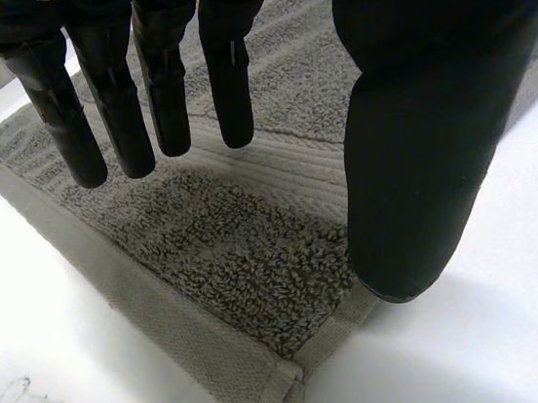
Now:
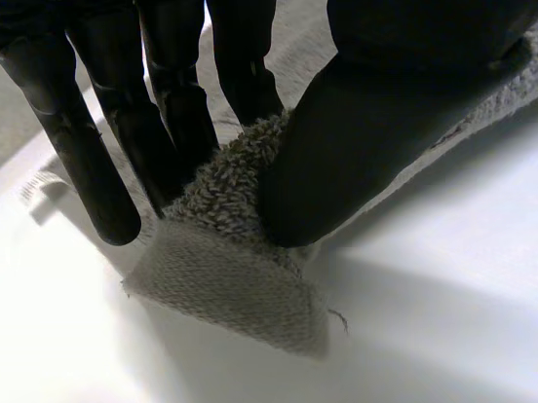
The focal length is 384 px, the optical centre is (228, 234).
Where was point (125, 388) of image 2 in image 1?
[28, 360]
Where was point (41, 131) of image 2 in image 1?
out of view
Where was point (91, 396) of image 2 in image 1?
out of view
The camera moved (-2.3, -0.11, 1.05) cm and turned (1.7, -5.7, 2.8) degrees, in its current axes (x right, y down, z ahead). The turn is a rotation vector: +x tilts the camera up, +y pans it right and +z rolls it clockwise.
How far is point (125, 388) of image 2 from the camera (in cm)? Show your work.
Same point in image 1: (28, 360)
Lens distortion: small
Corrected for the turn = (28, 360) rotated by (-1.7, 5.7, -2.8) degrees = (79, 375)
Shift in x = 79 − 125 = -46 px
Pixels from centre = 79 − 228 = -149 px
Depth = (focal length × move right − pixels from centre × move ahead) ÷ shift = (384 × (-2.3) − (-149) × 1.05) ÷ (-46) = (-883.2 − (-156.45)) ÷ (-46) = -726.75 ÷ (-46) = 15.8 cm
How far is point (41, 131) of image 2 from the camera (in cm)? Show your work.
Same point in image 1: out of view, so can't triangulate
Depth ≈ 62.0 cm
